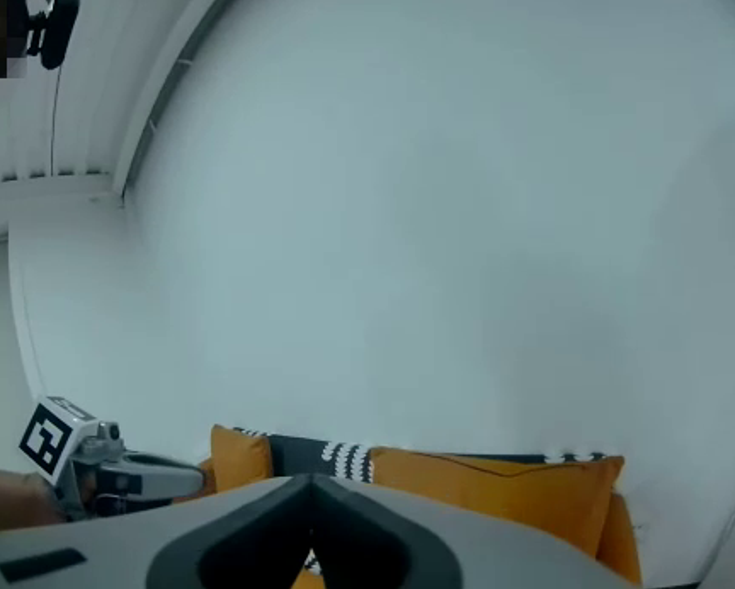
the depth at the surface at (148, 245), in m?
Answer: 1.508m
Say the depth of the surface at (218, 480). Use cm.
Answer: 89.5cm
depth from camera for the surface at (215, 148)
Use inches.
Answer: 39.8in
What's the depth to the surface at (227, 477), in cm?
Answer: 81.9cm
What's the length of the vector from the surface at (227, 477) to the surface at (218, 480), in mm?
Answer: 174mm
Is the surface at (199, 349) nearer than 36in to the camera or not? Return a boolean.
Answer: false
